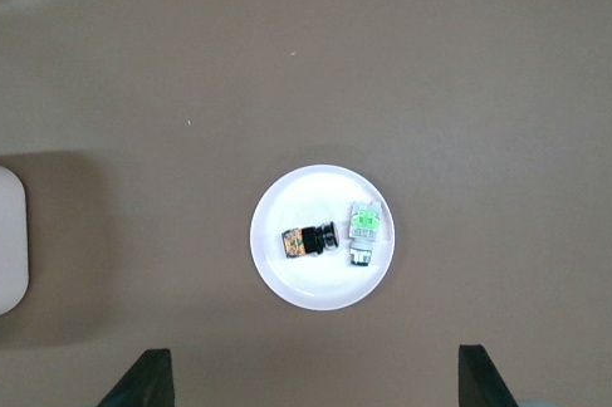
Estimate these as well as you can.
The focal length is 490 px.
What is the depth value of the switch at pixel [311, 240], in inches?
I'd estimate 23.9 inches.
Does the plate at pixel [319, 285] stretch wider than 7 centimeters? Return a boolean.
True
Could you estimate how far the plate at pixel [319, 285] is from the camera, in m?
Somewhere near 0.629 meters.
